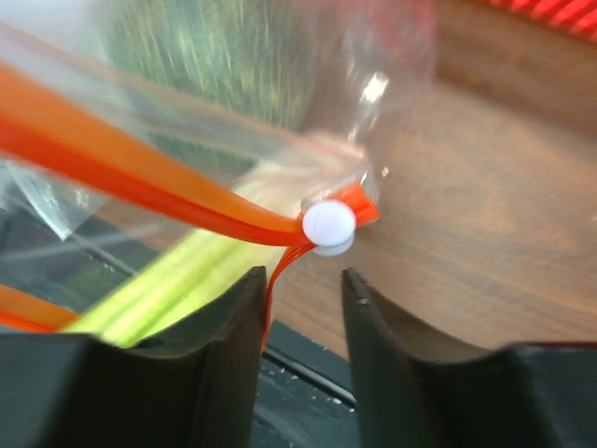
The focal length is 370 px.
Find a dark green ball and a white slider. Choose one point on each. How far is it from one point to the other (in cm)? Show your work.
Dark green ball: at (239, 55), depth ≈ 30.2 cm
White slider: at (328, 221), depth ≈ 11.6 cm
Offset across the image ≈ 15.5 cm
Depth offset = 30.2 − 11.6 = 18.6 cm
Straight-line distance = √(offset across the image² + depth offset²) = √(15.5² + 18.6²) = 24.2 cm
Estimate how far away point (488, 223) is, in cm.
29.2
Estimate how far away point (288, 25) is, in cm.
29.4
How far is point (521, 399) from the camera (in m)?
0.03
